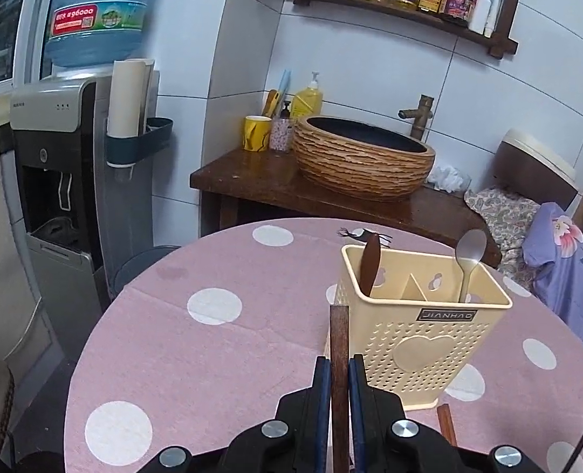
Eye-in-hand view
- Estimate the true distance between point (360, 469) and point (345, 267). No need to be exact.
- Around 190 mm.
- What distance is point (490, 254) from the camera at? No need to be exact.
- Around 669 mm.
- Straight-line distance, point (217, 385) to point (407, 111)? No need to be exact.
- Around 888 mm.
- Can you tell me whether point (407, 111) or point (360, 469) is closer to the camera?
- Point (360, 469).
